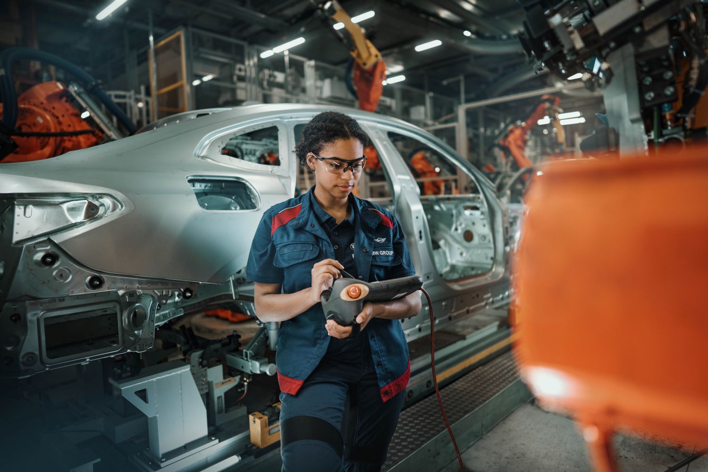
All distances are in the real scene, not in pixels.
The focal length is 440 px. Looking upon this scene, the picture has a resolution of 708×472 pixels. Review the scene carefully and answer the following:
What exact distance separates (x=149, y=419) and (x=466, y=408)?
181cm

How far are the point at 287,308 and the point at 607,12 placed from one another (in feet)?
8.21

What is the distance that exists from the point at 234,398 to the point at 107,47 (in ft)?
40.0

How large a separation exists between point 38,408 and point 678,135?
4.16 metres

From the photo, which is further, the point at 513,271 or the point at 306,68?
the point at 306,68

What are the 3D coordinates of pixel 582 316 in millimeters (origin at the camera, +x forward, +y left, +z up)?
(971, -500, -176)

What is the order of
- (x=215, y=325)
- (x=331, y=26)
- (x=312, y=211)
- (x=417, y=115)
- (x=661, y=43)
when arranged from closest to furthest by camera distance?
(x=312, y=211) < (x=661, y=43) < (x=215, y=325) < (x=331, y=26) < (x=417, y=115)

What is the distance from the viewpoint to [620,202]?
924 millimetres

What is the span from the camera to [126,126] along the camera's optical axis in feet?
19.5

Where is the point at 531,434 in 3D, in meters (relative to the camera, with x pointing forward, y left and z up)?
(2.78, -1.11, -1.25)

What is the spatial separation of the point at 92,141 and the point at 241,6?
5.02m

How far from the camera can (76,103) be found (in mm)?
5734

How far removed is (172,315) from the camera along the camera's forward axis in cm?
208

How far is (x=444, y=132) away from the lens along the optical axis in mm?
15875

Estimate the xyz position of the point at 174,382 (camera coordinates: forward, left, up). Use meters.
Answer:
(2.11, 0.85, -0.70)

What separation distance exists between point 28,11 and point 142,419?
993 centimetres

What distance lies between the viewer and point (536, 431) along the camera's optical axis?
9.21ft

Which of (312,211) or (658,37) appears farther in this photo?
(658,37)

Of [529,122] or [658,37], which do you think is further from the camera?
[529,122]

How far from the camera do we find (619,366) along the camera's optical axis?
927mm

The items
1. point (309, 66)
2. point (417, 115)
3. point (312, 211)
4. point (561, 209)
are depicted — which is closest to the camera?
point (561, 209)

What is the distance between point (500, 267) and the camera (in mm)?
4059

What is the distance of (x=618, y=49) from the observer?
264cm
